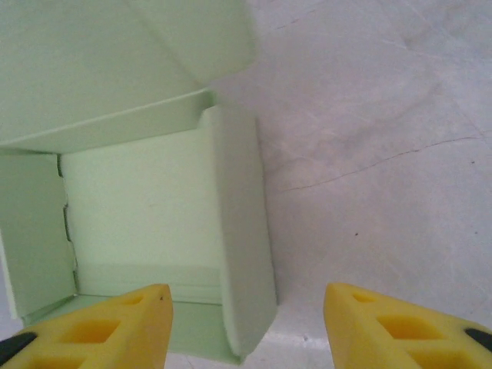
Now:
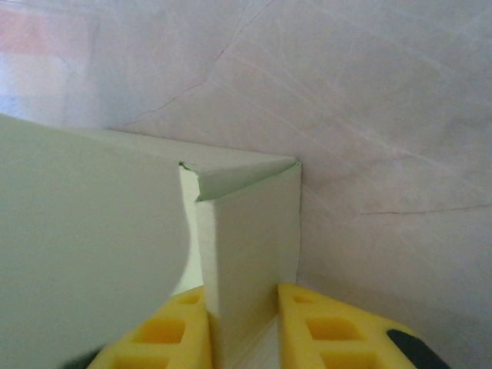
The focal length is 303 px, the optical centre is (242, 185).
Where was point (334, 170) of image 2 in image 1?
[265, 168]
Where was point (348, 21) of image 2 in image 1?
[271, 91]
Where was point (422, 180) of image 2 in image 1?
[309, 169]
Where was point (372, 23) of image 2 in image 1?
[283, 93]
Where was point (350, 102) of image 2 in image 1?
[273, 131]
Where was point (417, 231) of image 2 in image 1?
[308, 196]
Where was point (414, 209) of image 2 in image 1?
[306, 184]
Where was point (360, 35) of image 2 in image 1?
[277, 98]
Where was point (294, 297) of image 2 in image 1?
on the gripper
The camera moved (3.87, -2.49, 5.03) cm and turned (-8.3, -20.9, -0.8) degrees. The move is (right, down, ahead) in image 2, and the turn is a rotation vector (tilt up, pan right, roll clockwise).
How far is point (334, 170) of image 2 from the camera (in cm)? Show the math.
Match in image 1: (265, 168)
Lens distortion: small
With the camera's turn undone = (265, 168) rotated by (8.3, 20.9, 0.8) degrees = (387, 120)
Disparity in x = 387 - 334 = 53 px
Pixels from centre = 387 - 242 = 145 px
Depth = (focal length * move right - pixels from centre * move ahead) / disparity = (303 * 3.87 - 145 * 5.03) / 53 = (1172.61 - 729.35) / 53 = 443.26 / 53 = 8.4 cm
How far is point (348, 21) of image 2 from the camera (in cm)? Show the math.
Match in image 1: (271, 91)
Lens distortion: small
With the camera's turn undone = (271, 91) rotated by (8.3, 20.9, 0.8) degrees = (400, 27)
Disparity in x = 400 - 348 = 52 px
Pixels from centre = 400 - 242 = 158 px
Depth = (focal length * move right - pixels from centre * move ahead) / disparity = (303 * 3.87 - 158 * 5.03) / 52 = (1172.61 - 794.74) / 52 = 377.87 / 52 = 7.3 cm
